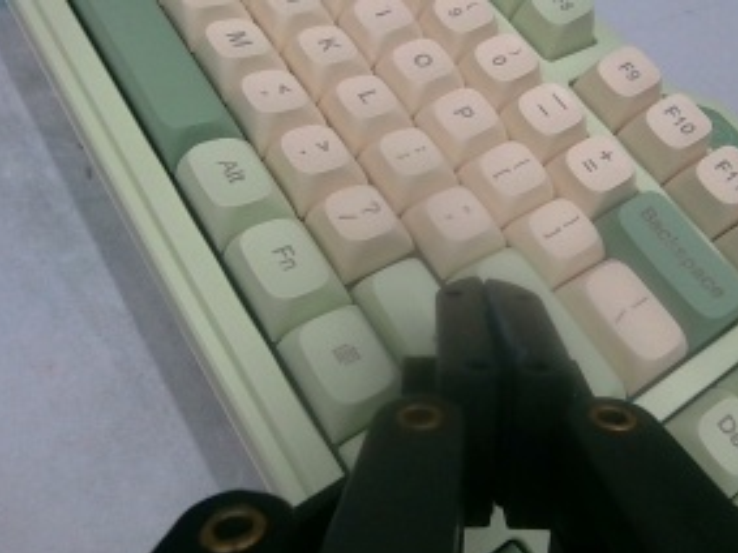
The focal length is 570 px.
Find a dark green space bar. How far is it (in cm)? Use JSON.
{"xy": [183, 113], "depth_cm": 12.2}
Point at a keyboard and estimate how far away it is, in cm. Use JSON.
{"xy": [363, 149], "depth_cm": 13.0}
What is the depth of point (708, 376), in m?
0.122
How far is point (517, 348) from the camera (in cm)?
8.1
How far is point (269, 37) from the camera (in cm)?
14.2
